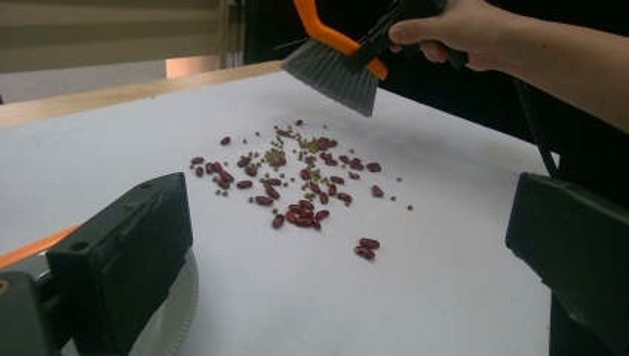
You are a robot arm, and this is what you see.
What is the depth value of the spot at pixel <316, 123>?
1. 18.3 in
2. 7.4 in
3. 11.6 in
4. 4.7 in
1.
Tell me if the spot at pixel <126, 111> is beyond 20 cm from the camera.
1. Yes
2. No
1.
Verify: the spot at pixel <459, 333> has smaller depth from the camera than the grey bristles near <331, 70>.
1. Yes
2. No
1.
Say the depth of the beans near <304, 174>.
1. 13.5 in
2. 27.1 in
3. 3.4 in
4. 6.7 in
1.
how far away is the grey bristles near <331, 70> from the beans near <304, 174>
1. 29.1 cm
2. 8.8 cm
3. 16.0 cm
3.
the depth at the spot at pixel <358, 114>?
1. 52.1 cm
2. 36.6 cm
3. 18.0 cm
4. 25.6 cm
1.
